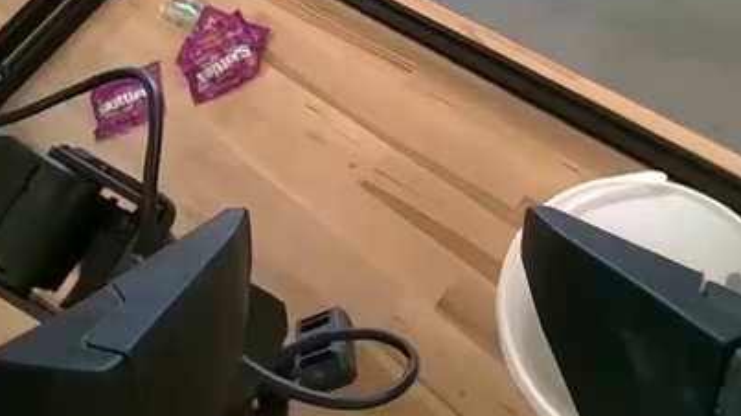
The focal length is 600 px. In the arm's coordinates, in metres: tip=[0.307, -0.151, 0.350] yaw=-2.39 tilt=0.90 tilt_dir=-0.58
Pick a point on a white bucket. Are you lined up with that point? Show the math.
White bucket: pixel (655, 212)
Going straight down, the gripper lands at: (503, 397)
Offset right in the picture: about 0.100 m
Offset up in the picture: about 0.087 m
Picture right, in the arm's axes = (cos(yaw), sin(yaw)) = (cos(-2.39), sin(-2.39)) = (-0.731, -0.683)
Picture up, in the arm's axes = (-sin(yaw), cos(yaw)) = (0.683, -0.731)
Move = offset right * picture right + offset up * picture up = 0.100 * (-0.731, -0.683) + 0.087 * (0.683, -0.731) = (-0.014, -0.132) m
Goal = tip + move = (0.307, -0.151) + (-0.014, -0.132) = (0.293, -0.283) m
Distance to move = sqrt((-0.014)^2 + (-0.132)^2) = 0.133 m
Lined up (within 0.02 m)? 0.133 >= 0.02, so no
